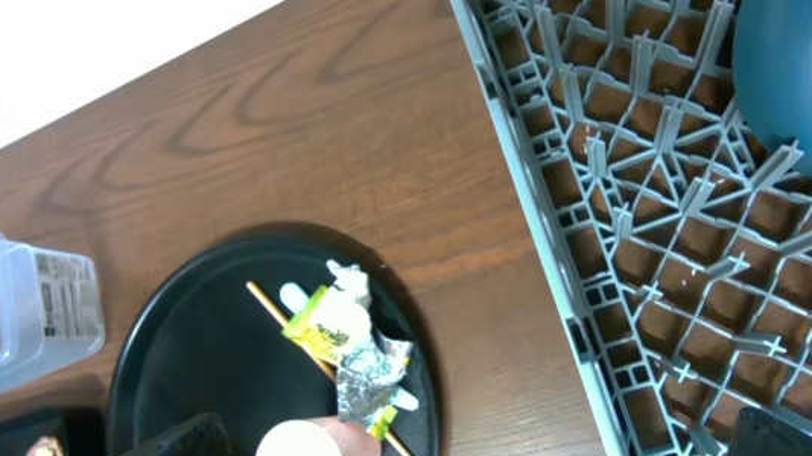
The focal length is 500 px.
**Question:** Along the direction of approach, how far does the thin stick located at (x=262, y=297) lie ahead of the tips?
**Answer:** 35.3 cm

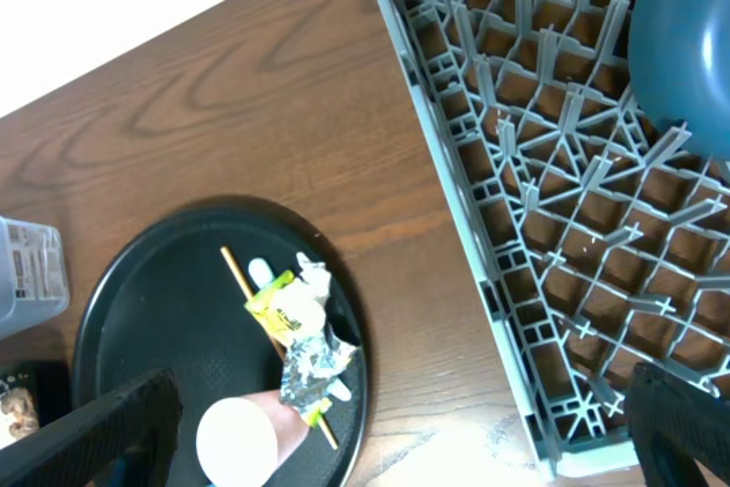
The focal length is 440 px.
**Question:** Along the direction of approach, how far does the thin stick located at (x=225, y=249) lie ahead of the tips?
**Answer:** 35.6 cm

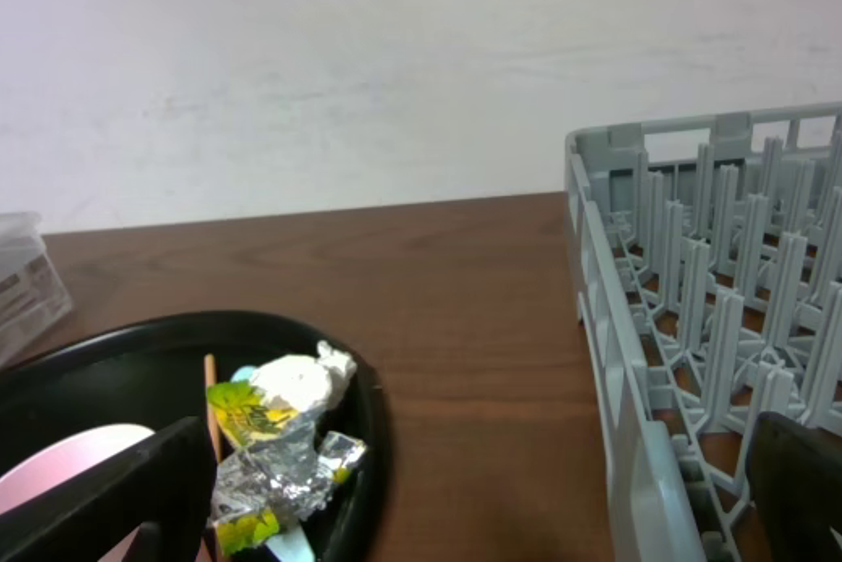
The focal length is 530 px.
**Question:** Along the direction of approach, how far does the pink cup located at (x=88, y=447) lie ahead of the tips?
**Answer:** 9.9 cm

